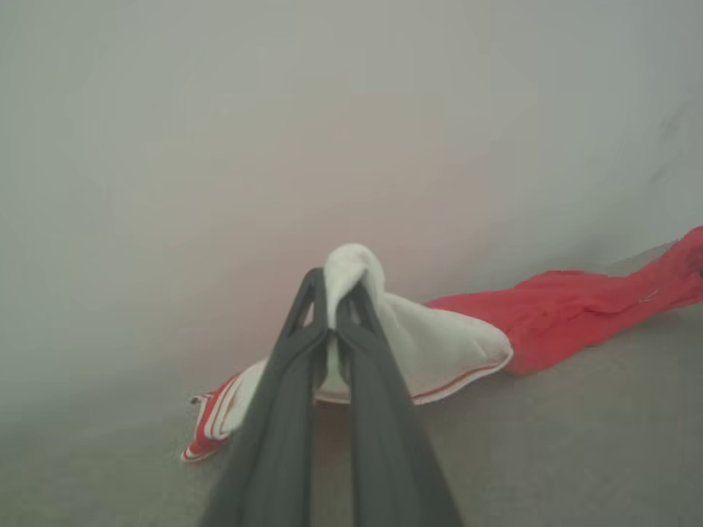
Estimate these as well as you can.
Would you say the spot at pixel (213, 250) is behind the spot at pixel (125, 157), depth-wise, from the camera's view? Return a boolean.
True
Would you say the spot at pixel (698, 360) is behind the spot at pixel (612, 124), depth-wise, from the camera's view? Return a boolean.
False
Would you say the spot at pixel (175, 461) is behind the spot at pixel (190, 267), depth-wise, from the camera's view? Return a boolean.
False
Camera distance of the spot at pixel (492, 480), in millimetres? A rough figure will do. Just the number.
202
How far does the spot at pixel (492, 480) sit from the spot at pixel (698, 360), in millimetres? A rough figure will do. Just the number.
208
